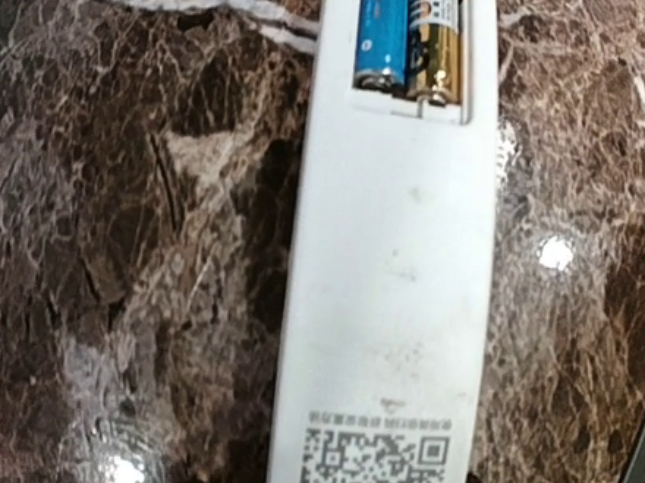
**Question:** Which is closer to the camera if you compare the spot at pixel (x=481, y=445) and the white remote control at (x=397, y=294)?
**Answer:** Of the two, the spot at pixel (x=481, y=445) and the white remote control at (x=397, y=294), the one nearest the camera is the white remote control at (x=397, y=294).

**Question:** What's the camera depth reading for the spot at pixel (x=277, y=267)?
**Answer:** The spot at pixel (x=277, y=267) lies at roughly 103 mm from the camera.

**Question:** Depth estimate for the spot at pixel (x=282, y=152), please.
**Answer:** The spot at pixel (x=282, y=152) appears at a camera distance of 105 mm.

